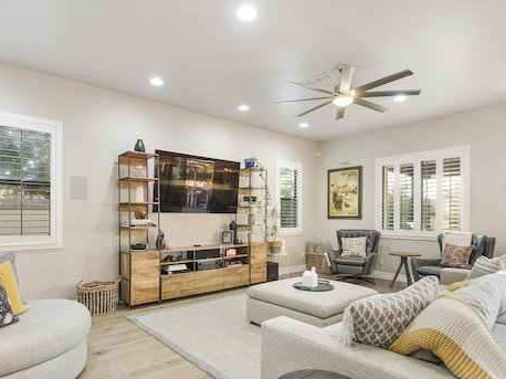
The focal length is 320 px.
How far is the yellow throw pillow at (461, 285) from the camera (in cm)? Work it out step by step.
Endpoints: (446, 290), (473, 279)
Actual size ≈ 20.4 cm
Size in the image = √((473 - 446)² + (290 - 279)²) = 29 px
Depth = focal length · actual size / size in the image = 320 · 20.4 / 29 = 225.1 cm
